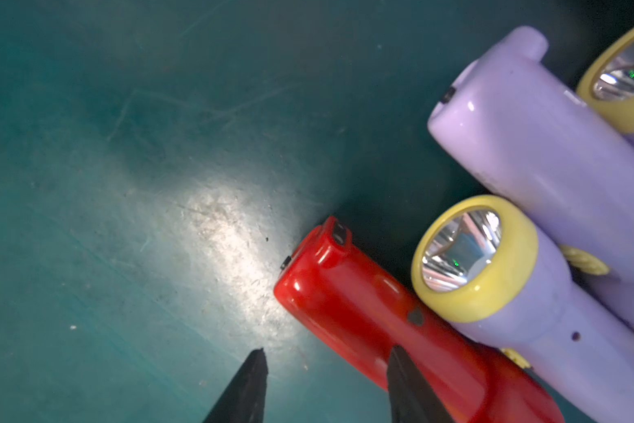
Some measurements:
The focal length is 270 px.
| the red flashlight at column 372, row 320 approach depth from fingertips | 0.01 meters |
| TCP line-up move for the red flashlight at column 372, row 320 | Right by 0.02 meters; up by 0.01 meters |
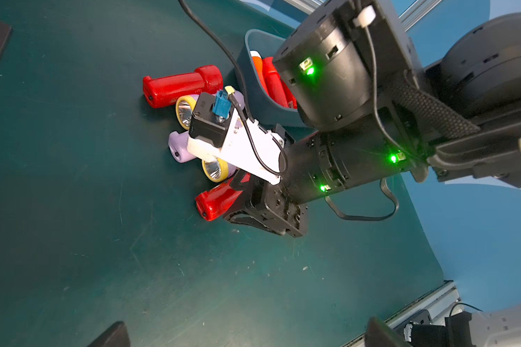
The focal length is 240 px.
| the red flashlight at column 216, row 202 approach depth from fingertips | 0.20 meters |
| TCP line-up move for the blue-grey storage box at column 251, row 70 | Right by 0.01 meters; up by 0.07 meters |
